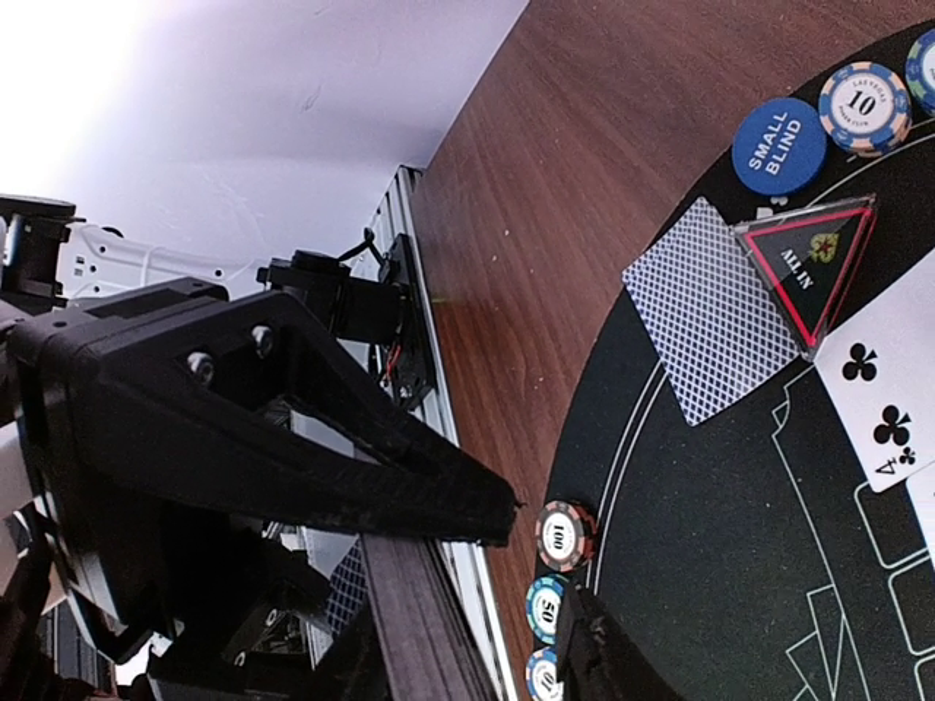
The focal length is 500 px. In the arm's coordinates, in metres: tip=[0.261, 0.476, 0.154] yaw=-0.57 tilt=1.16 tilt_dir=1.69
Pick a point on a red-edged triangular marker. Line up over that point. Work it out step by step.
Red-edged triangular marker: pixel (807, 251)
Where the gripper would land: (766, 548)
Offset right in the picture ≈ 0.045 m
Offset up in the picture ≈ 0.110 m
Picture right, in the arm's axes = (cos(yaw), sin(yaw)) = (cos(-0.57), sin(-0.57)) = (0.842, -0.540)
Picture up, in the arm's axes = (-sin(yaw), cos(yaw)) = (0.540, 0.842)
Move = offset right * picture right + offset up * picture up = 0.045 * (0.842, -0.540) + 0.110 * (0.540, 0.842) = (0.097, 0.068) m
New position = tip + move = (0.261, 0.476) + (0.097, 0.068) = (0.358, 0.544) m
Length of the move = sqrt(0.097^2 + 0.068^2) = 0.118 m
Lined up before the move (within 0.02 m)? 0.118 >= 0.02, so no
